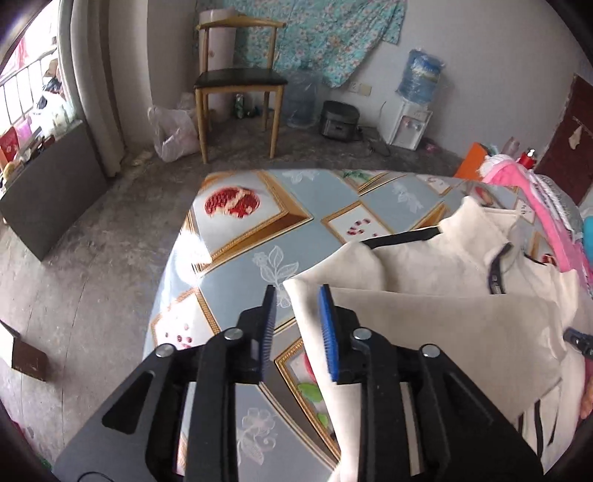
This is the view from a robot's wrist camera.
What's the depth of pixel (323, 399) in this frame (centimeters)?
13.6 centimeters
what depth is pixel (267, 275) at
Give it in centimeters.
19.5 centimeters
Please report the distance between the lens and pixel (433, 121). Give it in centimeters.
148.3 centimeters
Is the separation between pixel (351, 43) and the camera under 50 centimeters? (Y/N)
N
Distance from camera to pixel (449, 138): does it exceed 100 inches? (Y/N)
N
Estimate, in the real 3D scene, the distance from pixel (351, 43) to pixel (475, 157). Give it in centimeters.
107.8 centimeters
